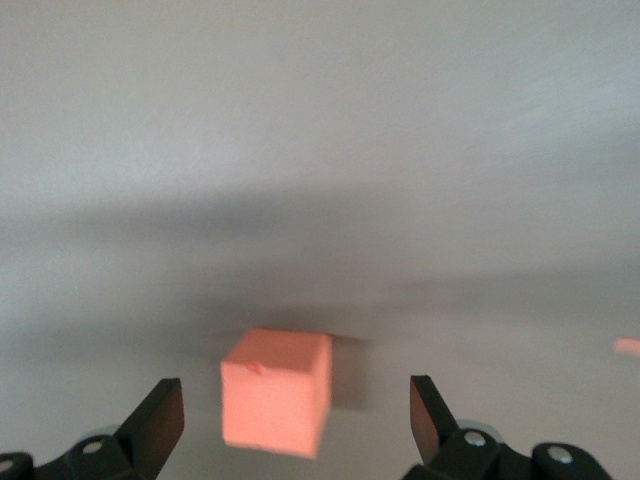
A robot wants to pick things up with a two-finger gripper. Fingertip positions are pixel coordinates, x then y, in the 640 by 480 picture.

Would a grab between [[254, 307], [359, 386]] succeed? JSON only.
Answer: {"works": false, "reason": "slips"}

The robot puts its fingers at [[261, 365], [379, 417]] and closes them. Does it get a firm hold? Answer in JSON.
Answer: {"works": false, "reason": "finger_hits_object"}

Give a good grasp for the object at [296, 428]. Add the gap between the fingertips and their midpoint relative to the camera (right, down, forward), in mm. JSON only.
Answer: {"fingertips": [[228, 349], [333, 421]], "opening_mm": 90, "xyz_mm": [-30, 102, 275]}

